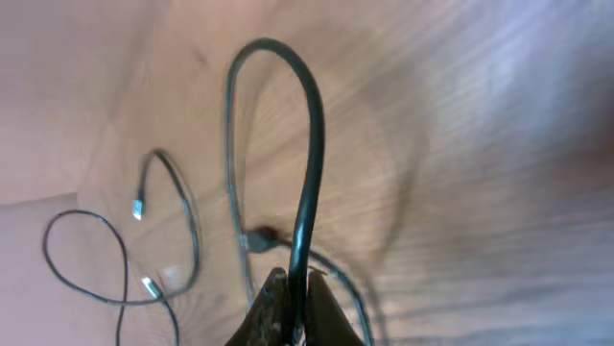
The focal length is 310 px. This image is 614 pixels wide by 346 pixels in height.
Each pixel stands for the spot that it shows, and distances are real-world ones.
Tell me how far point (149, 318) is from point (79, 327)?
0.426 meters

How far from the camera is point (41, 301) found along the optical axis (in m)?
0.703

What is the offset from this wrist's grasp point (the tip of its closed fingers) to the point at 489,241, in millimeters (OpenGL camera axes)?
(71, 8, -23)

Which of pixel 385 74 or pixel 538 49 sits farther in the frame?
pixel 385 74

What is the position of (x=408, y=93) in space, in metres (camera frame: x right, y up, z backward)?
(0.043, 0.032, -0.128)

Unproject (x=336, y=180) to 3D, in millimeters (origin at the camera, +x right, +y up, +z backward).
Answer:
(17, -5, -164)

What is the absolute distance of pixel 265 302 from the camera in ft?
0.234

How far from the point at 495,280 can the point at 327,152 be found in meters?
0.092

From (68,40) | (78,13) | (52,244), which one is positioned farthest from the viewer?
(52,244)

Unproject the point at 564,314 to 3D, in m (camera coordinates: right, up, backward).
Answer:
(0.089, -0.049, -0.106)

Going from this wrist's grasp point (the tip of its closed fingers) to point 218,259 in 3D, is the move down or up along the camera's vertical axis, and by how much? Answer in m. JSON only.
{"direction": "down", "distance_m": 0.042}

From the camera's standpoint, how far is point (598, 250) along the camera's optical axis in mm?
96

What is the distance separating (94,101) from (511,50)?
0.423 meters

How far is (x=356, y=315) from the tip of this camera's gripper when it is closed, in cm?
9.4

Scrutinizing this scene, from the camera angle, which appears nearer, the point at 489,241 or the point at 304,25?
the point at 489,241

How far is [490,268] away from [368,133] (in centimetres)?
7.4

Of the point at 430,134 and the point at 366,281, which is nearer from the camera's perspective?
the point at 430,134

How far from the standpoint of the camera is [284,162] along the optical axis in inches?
7.45

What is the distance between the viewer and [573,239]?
10.0cm

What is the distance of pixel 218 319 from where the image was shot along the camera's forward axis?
0.298m

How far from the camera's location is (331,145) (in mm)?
161

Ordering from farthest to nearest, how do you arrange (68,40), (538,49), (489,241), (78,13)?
(68,40)
(78,13)
(489,241)
(538,49)

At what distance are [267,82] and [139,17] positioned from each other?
17.0cm

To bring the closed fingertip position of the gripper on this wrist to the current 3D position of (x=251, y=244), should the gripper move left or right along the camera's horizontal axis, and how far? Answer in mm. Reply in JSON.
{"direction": "left", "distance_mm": 39}

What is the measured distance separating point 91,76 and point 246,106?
23.0 cm

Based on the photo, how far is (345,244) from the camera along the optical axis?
16.8 cm

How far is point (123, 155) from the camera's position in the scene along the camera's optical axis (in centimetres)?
40.1
